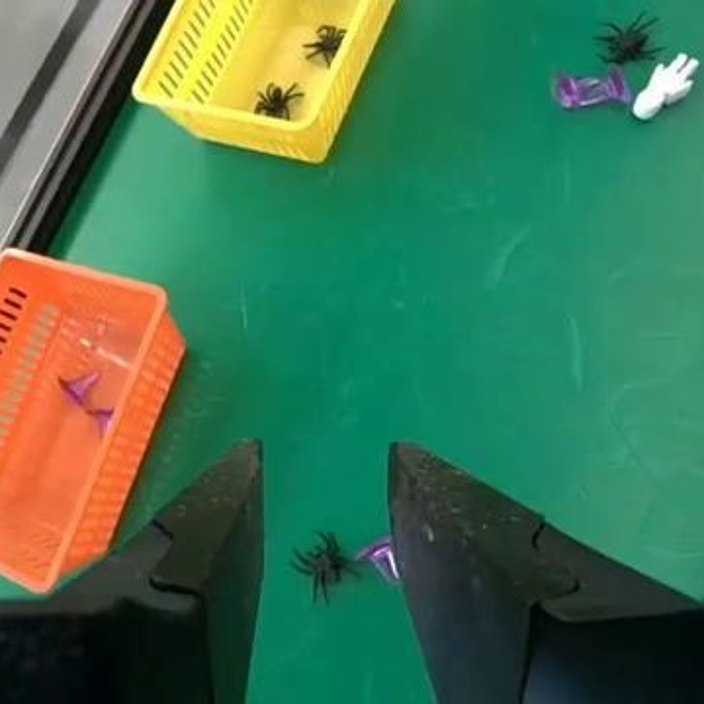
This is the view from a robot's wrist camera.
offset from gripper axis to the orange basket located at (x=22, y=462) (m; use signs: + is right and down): [-0.16, 0.13]
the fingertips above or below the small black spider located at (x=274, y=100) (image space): below
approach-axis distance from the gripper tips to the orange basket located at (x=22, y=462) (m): 0.23
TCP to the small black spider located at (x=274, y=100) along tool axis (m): 0.32
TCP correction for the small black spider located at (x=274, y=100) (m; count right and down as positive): [-0.01, -0.07]
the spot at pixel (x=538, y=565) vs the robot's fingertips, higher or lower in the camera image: lower
